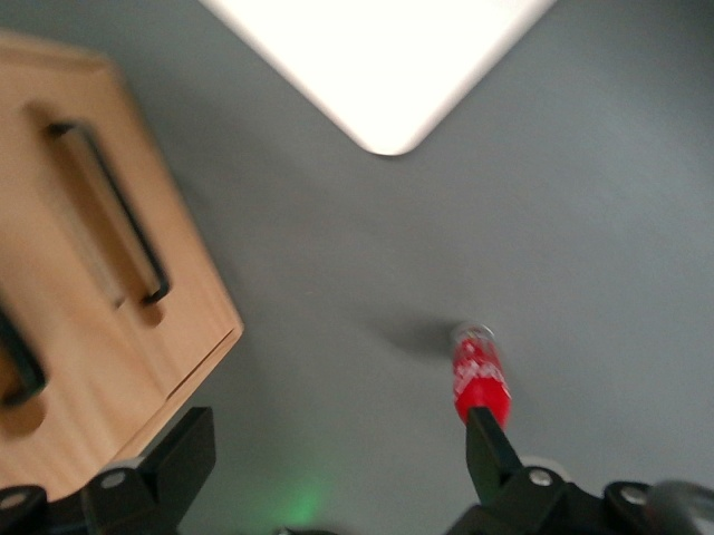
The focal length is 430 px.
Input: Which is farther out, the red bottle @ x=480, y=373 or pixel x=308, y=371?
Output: pixel x=308, y=371
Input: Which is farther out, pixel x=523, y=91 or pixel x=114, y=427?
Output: pixel x=523, y=91
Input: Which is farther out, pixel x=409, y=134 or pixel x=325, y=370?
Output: pixel x=325, y=370
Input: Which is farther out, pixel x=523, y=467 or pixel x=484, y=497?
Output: pixel x=484, y=497
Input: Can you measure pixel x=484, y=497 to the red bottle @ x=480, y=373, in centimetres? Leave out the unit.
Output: 29.9
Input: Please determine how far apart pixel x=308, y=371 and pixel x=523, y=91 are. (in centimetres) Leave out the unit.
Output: 41.0
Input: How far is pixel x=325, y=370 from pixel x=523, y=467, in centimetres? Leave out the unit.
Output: 47.3
